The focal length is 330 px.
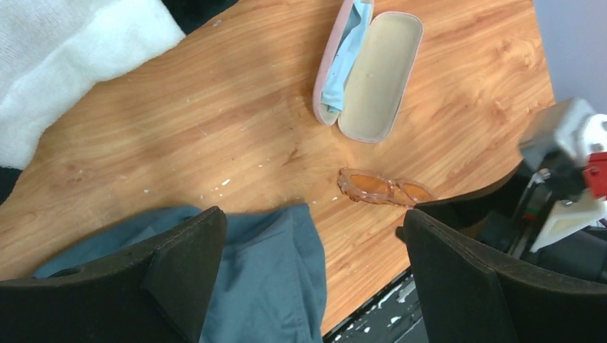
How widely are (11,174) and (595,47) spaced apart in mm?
781

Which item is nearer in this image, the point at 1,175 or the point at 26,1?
the point at 26,1

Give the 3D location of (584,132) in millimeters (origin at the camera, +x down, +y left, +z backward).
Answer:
(-19, -139, -158)

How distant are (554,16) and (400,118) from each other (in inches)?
15.90

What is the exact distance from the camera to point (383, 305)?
41.7 centimetres

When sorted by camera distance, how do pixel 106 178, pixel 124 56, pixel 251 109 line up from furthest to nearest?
pixel 251 109
pixel 106 178
pixel 124 56

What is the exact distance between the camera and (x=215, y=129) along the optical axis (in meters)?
0.32

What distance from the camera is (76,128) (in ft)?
0.89

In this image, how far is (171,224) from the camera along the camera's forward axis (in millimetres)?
286

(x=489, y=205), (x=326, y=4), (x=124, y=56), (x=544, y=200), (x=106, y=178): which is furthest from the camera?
(x=326, y=4)

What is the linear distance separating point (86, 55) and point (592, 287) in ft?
0.83

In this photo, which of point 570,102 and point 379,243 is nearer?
point 570,102

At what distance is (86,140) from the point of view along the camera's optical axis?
10.85 inches

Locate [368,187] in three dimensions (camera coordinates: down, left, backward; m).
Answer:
(0.019, -0.079, -0.399)

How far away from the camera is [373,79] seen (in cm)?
39.5

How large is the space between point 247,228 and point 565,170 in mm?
259

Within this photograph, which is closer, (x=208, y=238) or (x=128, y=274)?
(x=128, y=274)

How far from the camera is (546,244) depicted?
186 millimetres

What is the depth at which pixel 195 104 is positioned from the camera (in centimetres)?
31.1

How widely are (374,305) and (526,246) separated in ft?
0.84

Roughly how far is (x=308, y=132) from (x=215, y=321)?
0.21 m

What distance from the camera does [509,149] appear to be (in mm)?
518

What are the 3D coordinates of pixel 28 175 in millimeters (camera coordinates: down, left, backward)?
(3, 212, -260)
